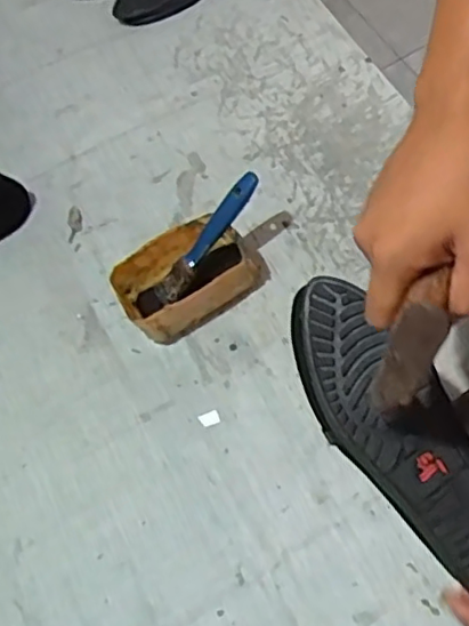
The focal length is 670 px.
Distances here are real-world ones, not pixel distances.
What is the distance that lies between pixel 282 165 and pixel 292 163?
0.01 m

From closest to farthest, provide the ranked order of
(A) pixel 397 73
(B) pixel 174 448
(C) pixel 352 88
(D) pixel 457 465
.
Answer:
(D) pixel 457 465, (B) pixel 174 448, (C) pixel 352 88, (A) pixel 397 73

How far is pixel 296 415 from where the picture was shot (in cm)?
64.9

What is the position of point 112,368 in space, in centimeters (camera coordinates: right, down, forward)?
(-11.5, 5.1, 70.3)

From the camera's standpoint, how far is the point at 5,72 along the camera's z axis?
34.73 inches

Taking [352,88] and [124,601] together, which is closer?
[124,601]

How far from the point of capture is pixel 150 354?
70.5 centimetres

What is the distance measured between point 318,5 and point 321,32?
0.04m

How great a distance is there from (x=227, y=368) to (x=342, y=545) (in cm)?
19.5

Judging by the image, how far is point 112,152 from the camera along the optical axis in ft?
2.65

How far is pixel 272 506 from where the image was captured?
620 millimetres

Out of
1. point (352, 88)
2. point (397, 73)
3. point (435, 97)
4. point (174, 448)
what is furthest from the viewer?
point (397, 73)

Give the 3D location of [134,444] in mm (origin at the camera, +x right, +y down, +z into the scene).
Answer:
(-88, 120, 673)

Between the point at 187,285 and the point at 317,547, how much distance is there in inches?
10.81

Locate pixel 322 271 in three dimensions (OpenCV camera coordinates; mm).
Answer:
(93, -44, 697)

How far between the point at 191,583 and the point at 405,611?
183mm

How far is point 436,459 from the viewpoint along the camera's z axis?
0.43 meters

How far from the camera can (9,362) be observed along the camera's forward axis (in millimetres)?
735

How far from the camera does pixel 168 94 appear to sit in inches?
32.40

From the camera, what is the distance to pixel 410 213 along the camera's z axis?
35.1 cm

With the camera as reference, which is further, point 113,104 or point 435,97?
point 113,104

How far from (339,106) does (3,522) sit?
54.4 centimetres
